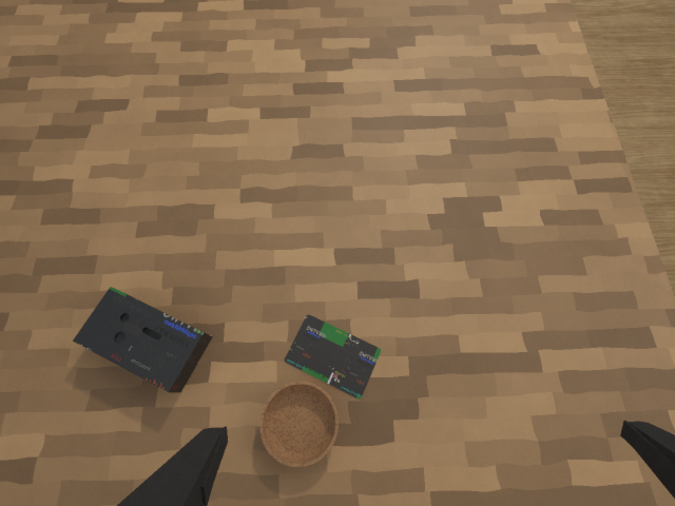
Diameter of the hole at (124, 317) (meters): 0.009
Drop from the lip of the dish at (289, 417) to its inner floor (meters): 0.016
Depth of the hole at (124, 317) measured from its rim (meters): 0.005
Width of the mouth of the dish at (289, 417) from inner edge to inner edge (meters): 0.067
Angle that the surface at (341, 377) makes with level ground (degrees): 0
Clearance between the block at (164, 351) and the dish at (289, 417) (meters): 0.083
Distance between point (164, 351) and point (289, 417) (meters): 0.135
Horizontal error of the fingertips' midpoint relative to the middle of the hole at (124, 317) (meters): 0.245
